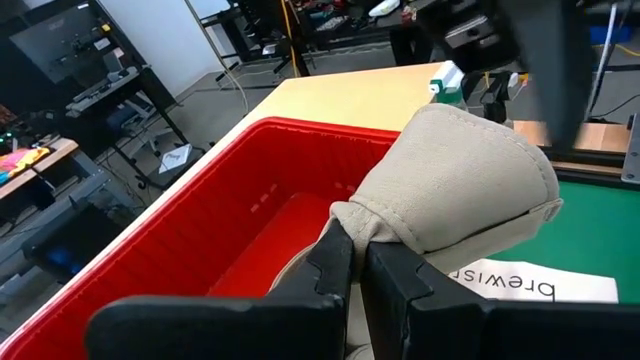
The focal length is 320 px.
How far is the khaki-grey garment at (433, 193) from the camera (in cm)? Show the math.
True size ≈ 4.8 cm
Edge pixels: (388, 152), (496, 251)
Size in pixels = √((496 − 388)² + (251 − 152)²) = 147 px
Depth = focal length × true size / size in pixels = 320 × 4.8 / 147 = 10.4 cm
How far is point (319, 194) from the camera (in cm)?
73.3
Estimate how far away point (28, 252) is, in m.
2.071
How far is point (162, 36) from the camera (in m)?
4.408
